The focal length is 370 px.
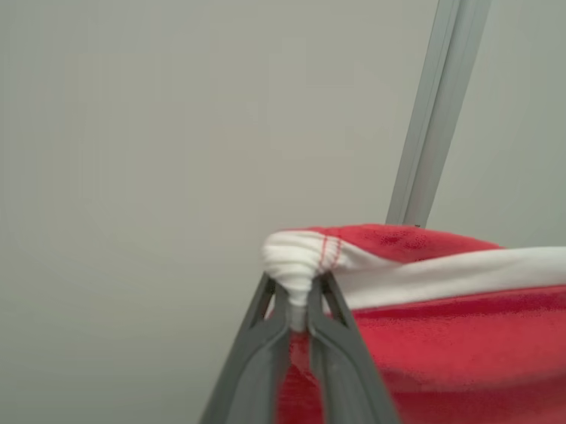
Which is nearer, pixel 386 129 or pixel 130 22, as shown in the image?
pixel 130 22

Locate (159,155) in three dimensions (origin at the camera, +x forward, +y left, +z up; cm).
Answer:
(40.8, 13.0, 5.9)

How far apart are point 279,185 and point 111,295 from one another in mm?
242

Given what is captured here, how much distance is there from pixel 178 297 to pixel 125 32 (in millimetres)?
297

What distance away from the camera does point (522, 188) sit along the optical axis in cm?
54.4

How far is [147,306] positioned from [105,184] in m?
0.16

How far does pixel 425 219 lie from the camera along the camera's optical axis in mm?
522

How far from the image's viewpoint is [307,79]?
16.35 inches

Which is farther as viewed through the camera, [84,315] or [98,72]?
[84,315]

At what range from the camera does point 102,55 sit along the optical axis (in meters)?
0.36

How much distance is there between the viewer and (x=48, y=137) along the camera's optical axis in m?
0.38

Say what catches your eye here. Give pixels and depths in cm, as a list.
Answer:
- garment (539, 349): 12.7 cm

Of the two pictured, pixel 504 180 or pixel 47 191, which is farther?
pixel 504 180

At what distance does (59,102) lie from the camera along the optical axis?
370 mm

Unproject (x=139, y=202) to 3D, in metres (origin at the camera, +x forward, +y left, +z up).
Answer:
(0.421, 0.157, 0.010)

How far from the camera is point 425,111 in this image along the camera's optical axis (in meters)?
0.47

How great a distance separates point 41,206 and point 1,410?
296mm

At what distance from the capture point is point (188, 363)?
0.51 metres
